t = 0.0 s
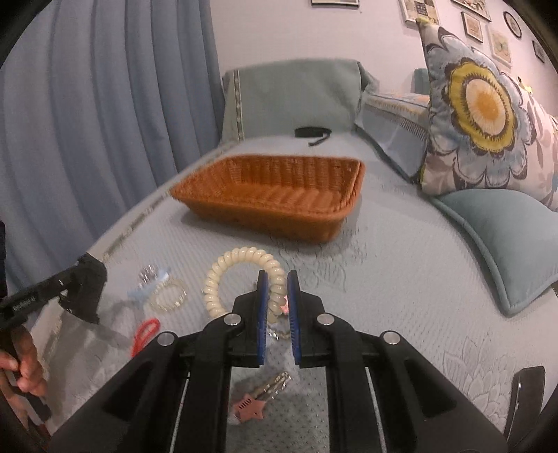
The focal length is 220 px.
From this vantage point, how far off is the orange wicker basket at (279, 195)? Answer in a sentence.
Looking through the camera, the orange wicker basket at (279, 195) is about 0.370 m away.
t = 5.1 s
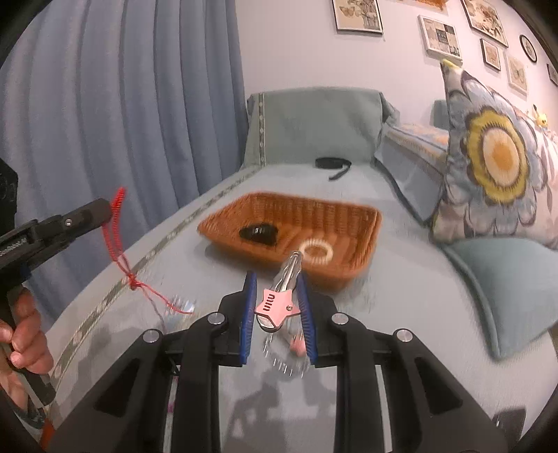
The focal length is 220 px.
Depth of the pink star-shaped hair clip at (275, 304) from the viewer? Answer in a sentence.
The pink star-shaped hair clip at (275, 304) is at a depth of 0.110 m.
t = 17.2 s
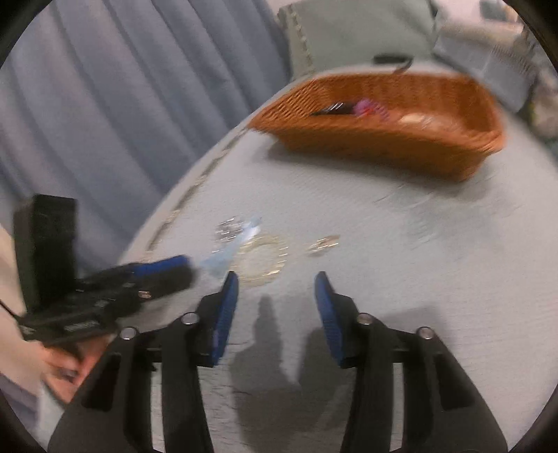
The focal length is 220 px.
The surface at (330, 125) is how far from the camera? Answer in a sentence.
Looking through the camera, the surface at (330, 125) is about 0.166 m away.
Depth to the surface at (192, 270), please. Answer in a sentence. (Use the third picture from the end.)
In camera coordinates, the surface at (192, 270) has a depth of 0.257 m.
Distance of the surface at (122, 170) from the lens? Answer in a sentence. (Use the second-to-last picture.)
The range from the camera to the surface at (122, 170) is 0.494 m.
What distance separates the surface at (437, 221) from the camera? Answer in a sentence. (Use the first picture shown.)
From the lens, the surface at (437, 221) is about 0.296 m away.
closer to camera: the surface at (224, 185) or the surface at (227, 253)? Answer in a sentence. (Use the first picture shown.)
Checking the surface at (224, 185) against the surface at (227, 253), the one with less depth is the surface at (227, 253).
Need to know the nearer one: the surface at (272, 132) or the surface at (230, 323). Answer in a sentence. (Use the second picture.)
When the surface at (272, 132) and the surface at (230, 323) are compared by distance to the camera, the closer is the surface at (230, 323).
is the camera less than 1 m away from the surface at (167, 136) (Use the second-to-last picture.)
Yes.
